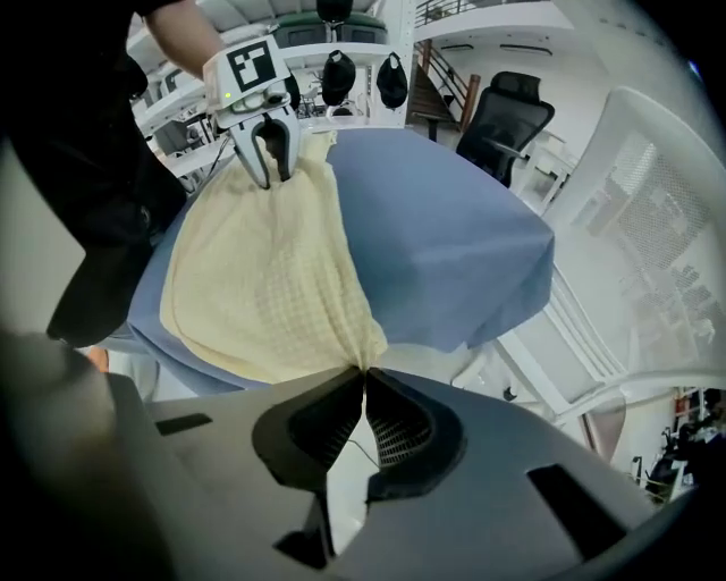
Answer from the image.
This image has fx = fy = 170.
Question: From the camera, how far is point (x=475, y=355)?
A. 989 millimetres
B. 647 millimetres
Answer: B

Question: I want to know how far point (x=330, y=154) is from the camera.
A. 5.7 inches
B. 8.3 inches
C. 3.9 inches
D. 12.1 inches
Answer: D

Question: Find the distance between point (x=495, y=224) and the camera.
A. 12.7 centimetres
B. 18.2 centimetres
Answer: B

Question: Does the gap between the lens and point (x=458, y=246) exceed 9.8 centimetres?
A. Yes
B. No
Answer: A

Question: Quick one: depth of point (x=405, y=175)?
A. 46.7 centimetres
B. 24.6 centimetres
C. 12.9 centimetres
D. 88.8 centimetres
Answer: B

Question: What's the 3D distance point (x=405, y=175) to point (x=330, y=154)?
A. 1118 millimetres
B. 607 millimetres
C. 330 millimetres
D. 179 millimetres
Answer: D

